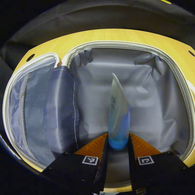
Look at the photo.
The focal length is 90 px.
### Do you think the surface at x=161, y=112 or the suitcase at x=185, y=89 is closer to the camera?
It looks like the suitcase at x=185, y=89 is nearer.

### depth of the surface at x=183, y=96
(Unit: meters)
I'd say 0.092 m.

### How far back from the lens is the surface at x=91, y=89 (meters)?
Estimated at 0.168 m.

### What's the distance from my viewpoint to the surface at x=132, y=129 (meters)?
It's 0.140 m away.

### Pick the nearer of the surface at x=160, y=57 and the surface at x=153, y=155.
The surface at x=153, y=155 is closer.

